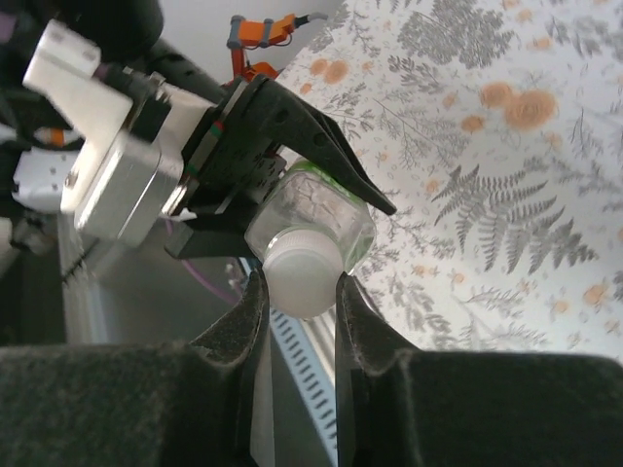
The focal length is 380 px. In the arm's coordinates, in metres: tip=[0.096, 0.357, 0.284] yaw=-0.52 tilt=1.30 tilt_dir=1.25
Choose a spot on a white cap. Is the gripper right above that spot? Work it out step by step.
White cap: at (304, 263)
Where the gripper would land: (308, 281)
Error right in the picture: about 0.004 m
Error up in the picture: about 0.005 m
Picture right, in the arm's axes = (cos(yaw), sin(yaw)) = (cos(-0.52), sin(-0.52)) = (0.868, -0.497)
Picture up, in the arm's axes = (-sin(yaw), cos(yaw)) = (0.497, 0.868)
Move = error right * picture right + error up * picture up = 0.004 * (0.868, -0.497) + 0.005 * (0.497, 0.868) = (0.006, 0.002) m
Target = tip + move = (0.096, 0.357) + (0.006, 0.002) = (0.102, 0.359) m
Length of the move = sqrt(0.006^2 + 0.002^2) = 0.006 m
Lined up (within 0.02 m)? 0.006 < 0.02, so yes
